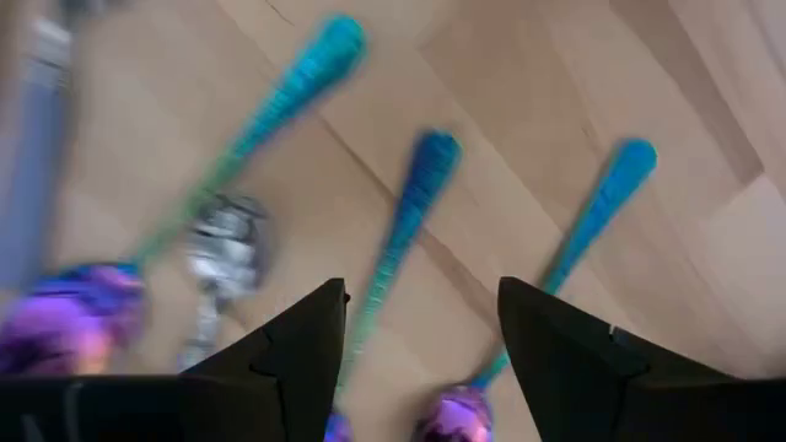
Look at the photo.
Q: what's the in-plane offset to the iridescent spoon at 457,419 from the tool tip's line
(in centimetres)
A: 2.4 right and 11.5 down
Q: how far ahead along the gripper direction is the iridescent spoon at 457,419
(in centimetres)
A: 6.4
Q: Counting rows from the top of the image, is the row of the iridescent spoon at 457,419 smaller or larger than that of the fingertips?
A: larger
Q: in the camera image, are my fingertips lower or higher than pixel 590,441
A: higher
